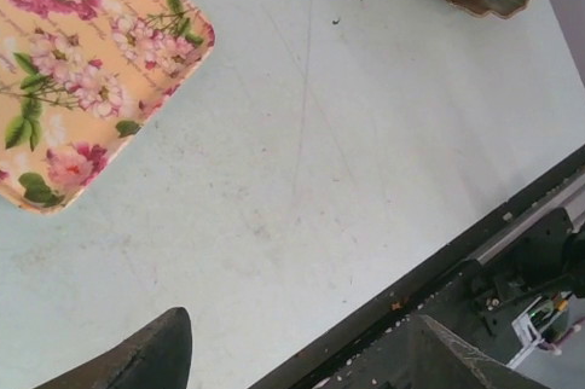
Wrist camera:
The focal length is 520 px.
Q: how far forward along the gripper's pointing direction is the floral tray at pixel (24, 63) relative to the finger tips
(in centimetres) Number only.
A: 25.8
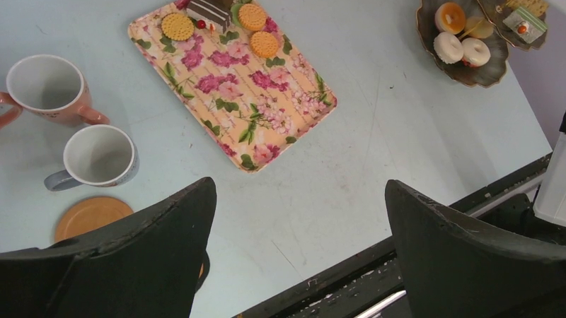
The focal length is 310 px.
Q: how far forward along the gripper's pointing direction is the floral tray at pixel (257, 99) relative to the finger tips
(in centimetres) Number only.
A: 29.8
